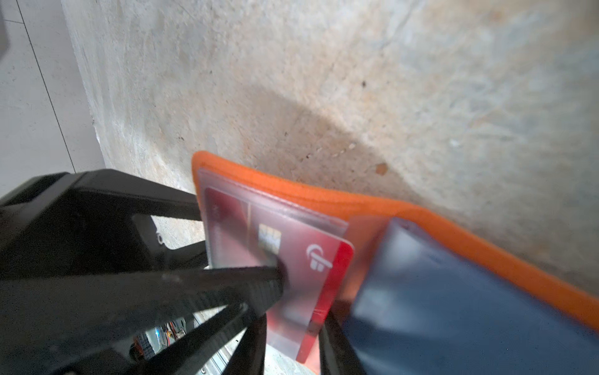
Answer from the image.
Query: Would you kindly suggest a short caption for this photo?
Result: Black gripper at a red bank card
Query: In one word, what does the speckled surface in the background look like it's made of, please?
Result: Concrete
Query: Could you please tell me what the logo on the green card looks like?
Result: The card is actually red, and its logo is a white curved mark.
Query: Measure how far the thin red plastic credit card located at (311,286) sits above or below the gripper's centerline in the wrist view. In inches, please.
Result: up by 1.1 inches
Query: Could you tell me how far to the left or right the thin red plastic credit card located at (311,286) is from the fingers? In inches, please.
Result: right by 0.3 inches
